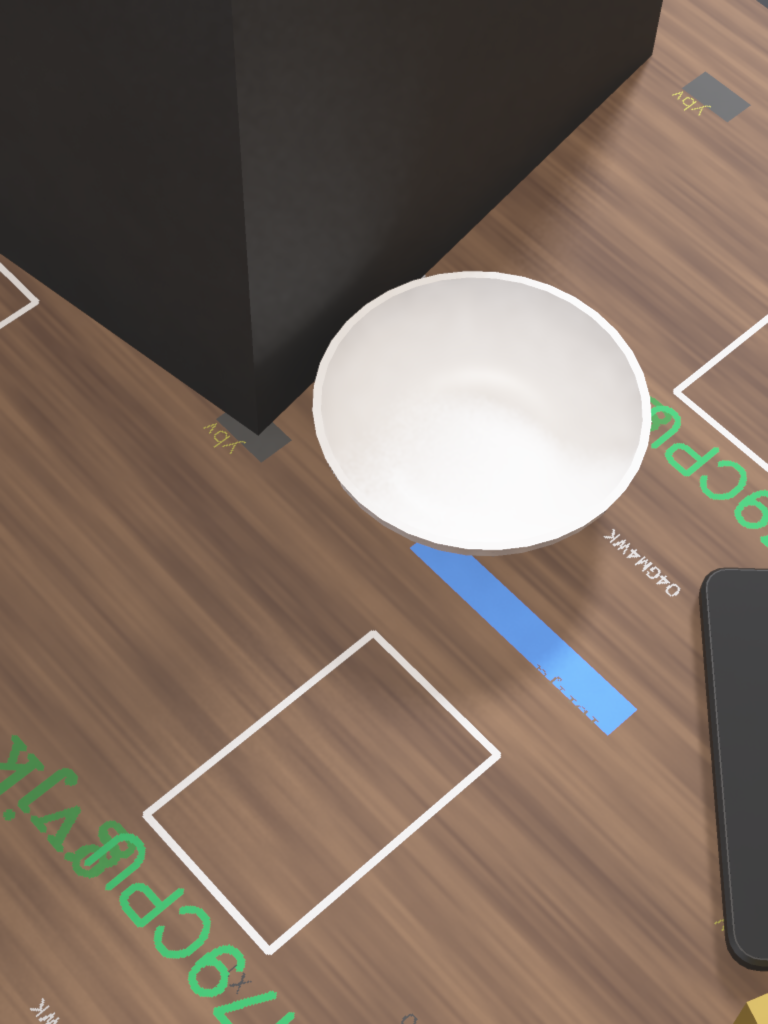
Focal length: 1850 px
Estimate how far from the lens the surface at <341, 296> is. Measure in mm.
686 millimetres
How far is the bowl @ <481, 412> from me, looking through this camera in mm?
700 millimetres
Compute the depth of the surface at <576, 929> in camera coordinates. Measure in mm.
599 millimetres
